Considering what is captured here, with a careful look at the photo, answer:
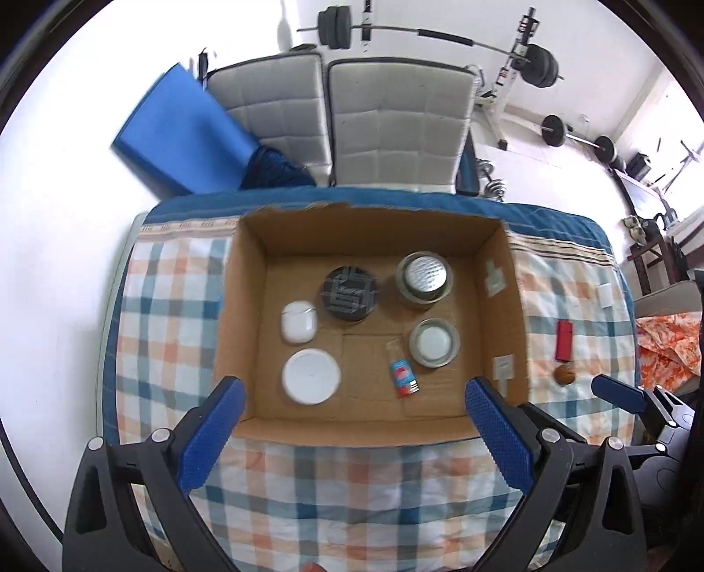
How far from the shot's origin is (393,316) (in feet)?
1.21

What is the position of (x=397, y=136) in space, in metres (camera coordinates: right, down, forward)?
(0.123, -0.457, 0.657)

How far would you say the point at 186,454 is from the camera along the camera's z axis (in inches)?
2.38

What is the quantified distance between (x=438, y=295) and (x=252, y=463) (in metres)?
0.34

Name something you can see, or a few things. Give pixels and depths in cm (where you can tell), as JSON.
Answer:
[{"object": "orange patterned cloth", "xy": [669, 343]}, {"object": "white earbud case", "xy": [299, 320], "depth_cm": 34.2}, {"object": "open cardboard box", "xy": [501, 316], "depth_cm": 30.8}, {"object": "red lighter", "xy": [563, 339], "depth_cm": 34.8}, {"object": "white-lidded jar", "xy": [310, 375], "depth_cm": 30.5}, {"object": "black round tin", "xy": [350, 292], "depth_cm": 34.7}]

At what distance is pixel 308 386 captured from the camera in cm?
30.0

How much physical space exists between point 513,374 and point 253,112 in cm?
91.7

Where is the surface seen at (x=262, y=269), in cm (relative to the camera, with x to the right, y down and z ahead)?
(-13.0, -4.3, 37.4)

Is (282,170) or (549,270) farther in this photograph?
(282,170)

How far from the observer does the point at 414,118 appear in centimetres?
59.8

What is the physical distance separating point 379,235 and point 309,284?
0.398ft

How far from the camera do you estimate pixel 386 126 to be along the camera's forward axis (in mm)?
627

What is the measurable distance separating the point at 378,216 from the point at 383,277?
0.10 m

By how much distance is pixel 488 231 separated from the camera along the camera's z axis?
1.051 feet

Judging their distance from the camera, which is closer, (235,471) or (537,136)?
(235,471)

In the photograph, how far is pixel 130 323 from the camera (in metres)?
0.36

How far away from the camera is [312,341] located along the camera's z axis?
35.6cm

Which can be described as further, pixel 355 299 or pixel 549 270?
pixel 549 270
